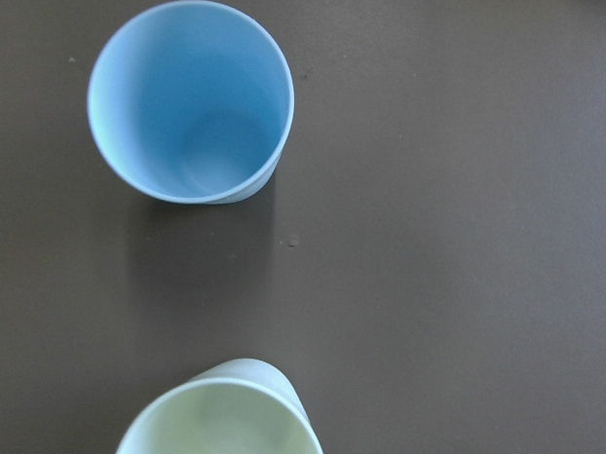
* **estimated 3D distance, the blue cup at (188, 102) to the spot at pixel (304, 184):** 74 mm
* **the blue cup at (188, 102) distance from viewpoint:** 232 mm
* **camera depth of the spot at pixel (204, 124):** 248 mm
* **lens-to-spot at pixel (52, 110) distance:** 250 mm
